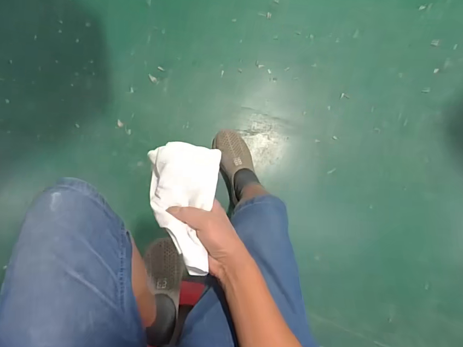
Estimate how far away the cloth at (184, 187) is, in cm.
45.7
